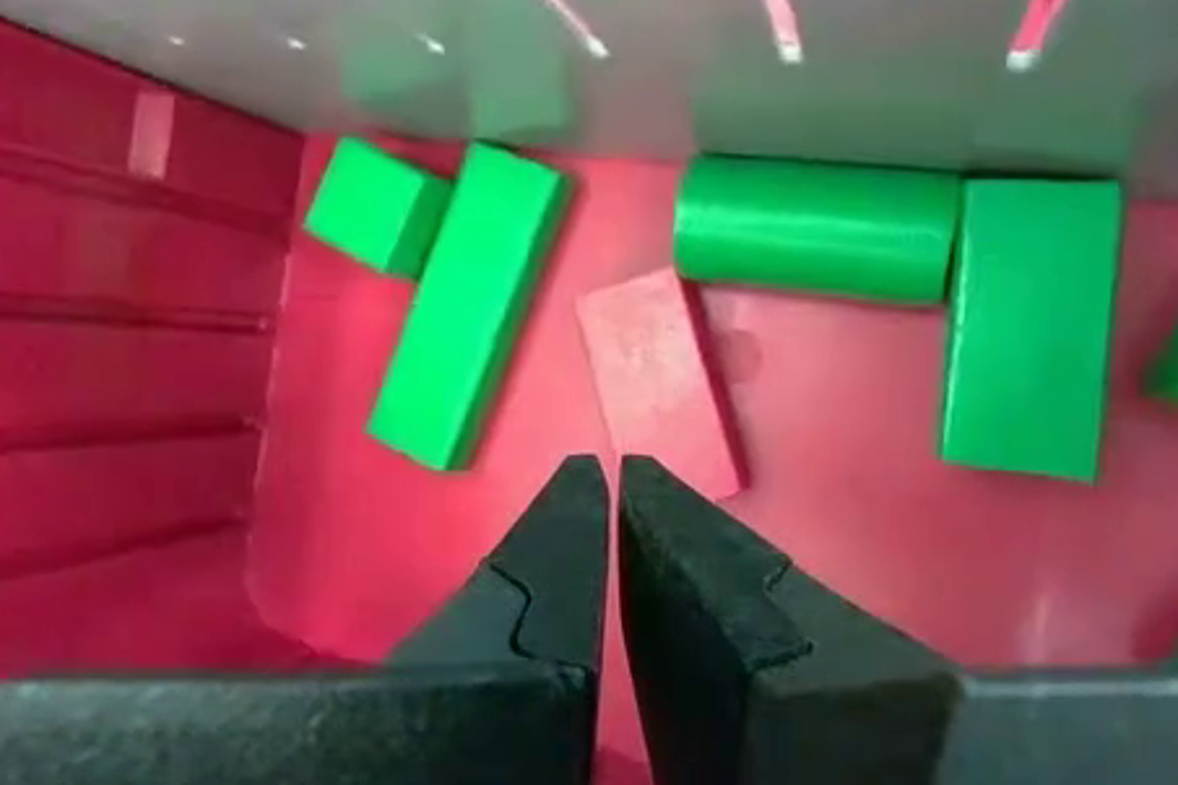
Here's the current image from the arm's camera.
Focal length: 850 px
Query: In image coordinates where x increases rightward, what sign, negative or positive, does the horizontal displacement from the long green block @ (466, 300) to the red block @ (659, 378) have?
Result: positive
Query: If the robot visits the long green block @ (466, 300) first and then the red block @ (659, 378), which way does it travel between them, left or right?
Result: right
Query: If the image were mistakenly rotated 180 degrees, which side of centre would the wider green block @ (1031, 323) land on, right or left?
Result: left
